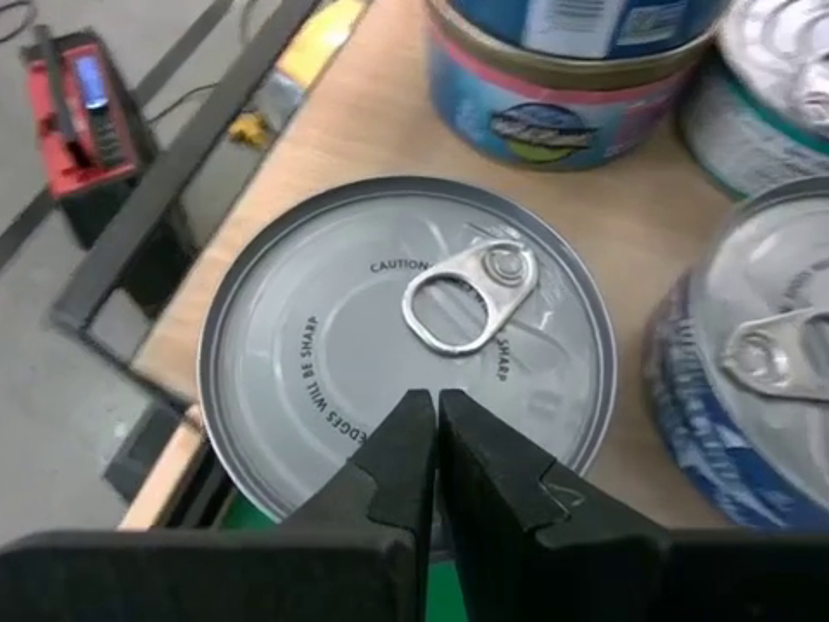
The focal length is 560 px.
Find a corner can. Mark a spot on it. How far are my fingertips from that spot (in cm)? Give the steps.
Where the fingertips would meet: at (436, 414), depth ~ 11.0 cm
Corner can: at (406, 353), depth ~ 11.9 cm
Ahead = object depth - fingertip depth = 11.9 - 11.0 = 0.9 cm
Right of the fingertips ~ -0.6 cm
Down from the fingertips ~ -1.1 cm
Distance = sqrt(ahead**2 + right**2 + down**2) = sqrt(0.9**2 + (-0.6)**2 + (-1.1)**2) = 1.5 cm
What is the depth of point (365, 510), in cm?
6.2
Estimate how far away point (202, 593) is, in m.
0.035
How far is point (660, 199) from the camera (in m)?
0.167
